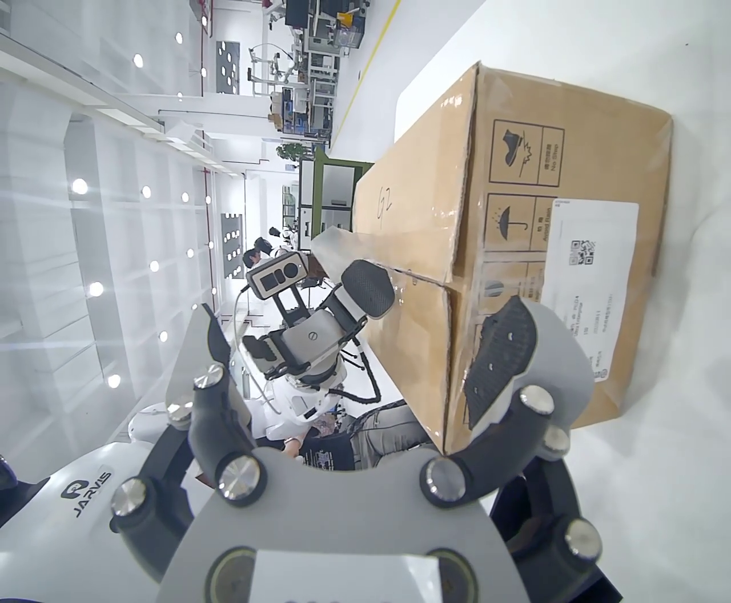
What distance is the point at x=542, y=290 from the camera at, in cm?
16.4

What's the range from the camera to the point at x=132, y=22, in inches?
152.6

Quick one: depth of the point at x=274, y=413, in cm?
40.0

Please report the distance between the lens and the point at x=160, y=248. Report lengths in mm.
5175

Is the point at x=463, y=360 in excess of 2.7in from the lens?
Yes

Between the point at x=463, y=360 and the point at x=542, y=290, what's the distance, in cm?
6.6

